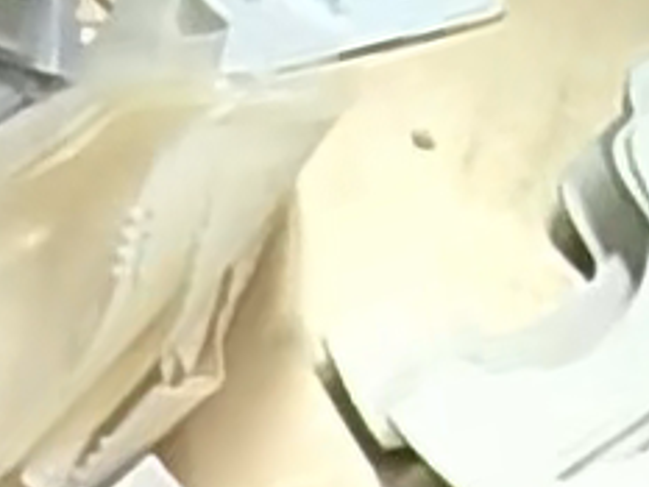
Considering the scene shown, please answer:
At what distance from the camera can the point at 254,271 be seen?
0.446m

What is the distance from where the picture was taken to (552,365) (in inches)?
17.07

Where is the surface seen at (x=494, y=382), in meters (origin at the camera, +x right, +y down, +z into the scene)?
(0.038, 0.032, 0.433)

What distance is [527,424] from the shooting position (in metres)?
0.424

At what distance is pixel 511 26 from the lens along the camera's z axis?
0.517 metres

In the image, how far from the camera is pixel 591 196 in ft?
1.507

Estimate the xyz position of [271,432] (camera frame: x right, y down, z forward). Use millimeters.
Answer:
(-12, 44, 435)

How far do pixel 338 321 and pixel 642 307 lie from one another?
7.0 centimetres

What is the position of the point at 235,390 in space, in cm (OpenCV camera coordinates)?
(-2.1, 3.4, 43.8)

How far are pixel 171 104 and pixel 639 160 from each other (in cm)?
11.6

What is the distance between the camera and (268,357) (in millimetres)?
444

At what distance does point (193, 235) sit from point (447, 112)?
0.125 metres

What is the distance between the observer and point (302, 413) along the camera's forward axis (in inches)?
17.27

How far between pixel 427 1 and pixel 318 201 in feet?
0.249

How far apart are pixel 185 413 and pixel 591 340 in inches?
3.74

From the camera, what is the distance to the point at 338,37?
513 millimetres

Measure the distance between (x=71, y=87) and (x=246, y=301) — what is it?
0.218 feet

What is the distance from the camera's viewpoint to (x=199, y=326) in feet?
1.334
